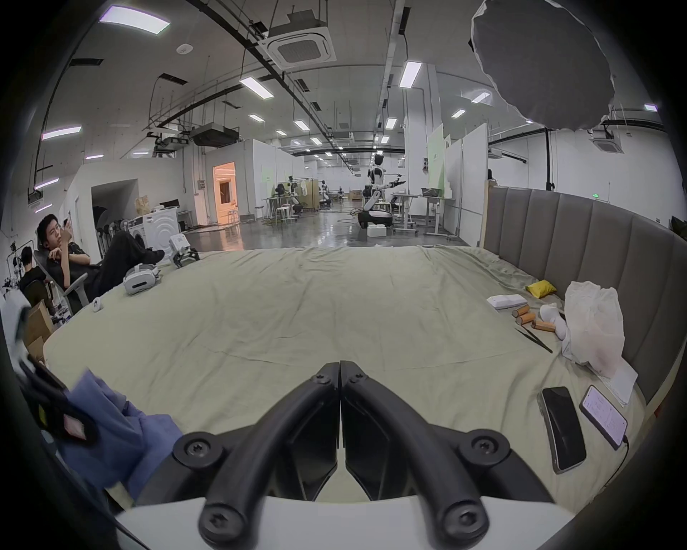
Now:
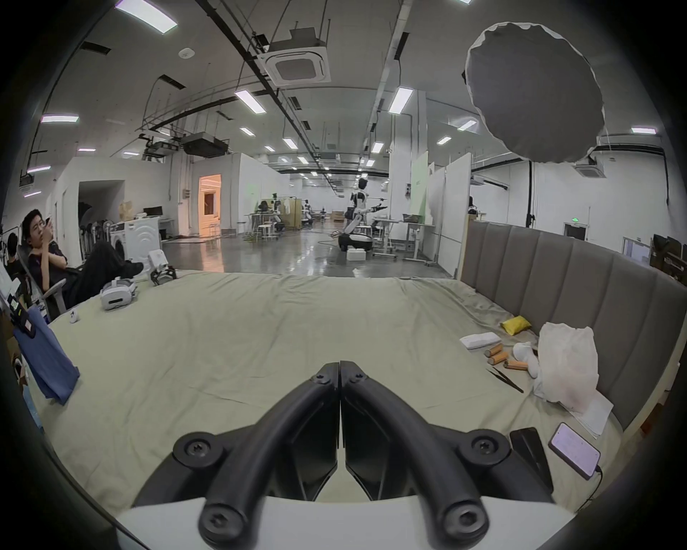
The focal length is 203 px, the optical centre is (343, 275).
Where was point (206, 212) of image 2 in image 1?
[223, 200]
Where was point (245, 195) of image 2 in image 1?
[260, 180]
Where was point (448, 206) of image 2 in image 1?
[467, 178]
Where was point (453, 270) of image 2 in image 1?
[475, 243]
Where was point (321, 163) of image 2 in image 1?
[334, 143]
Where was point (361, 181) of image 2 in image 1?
[377, 157]
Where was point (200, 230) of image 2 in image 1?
[218, 219]
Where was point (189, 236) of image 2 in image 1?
[208, 225]
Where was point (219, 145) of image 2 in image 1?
[229, 134]
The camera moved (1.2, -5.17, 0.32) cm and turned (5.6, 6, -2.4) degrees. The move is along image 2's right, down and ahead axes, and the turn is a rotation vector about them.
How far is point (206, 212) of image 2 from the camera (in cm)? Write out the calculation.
Match in image 1: (223, 200)
Lens distortion: too large to triangulate
Depth ≈ 615.1 cm
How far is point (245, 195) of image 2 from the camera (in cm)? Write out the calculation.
Match in image 1: (260, 180)
Lens distortion: too large to triangulate
Depth ≈ 613.0 cm
